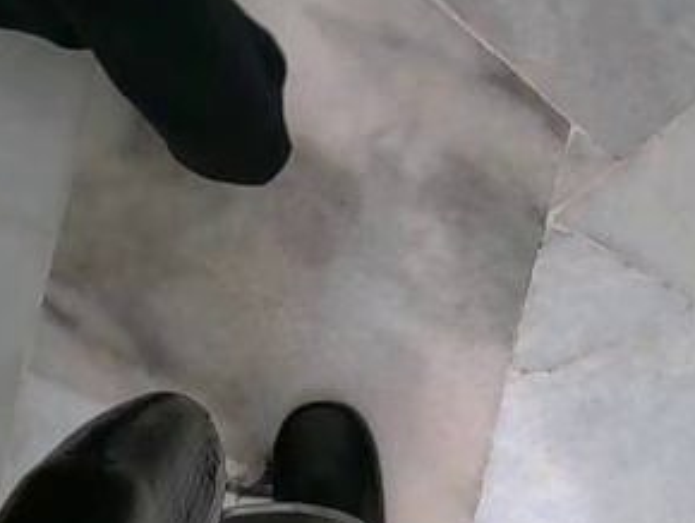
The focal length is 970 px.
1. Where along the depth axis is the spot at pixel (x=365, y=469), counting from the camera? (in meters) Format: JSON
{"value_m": 0.577}
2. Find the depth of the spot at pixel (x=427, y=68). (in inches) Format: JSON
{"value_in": 24.3}
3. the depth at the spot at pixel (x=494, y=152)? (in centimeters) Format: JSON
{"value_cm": 61.2}
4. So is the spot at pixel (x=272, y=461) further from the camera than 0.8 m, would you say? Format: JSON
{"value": false}
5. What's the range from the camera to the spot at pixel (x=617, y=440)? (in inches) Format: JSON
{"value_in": 23.5}
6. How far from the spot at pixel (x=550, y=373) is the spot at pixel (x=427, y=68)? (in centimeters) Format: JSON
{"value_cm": 20.6}
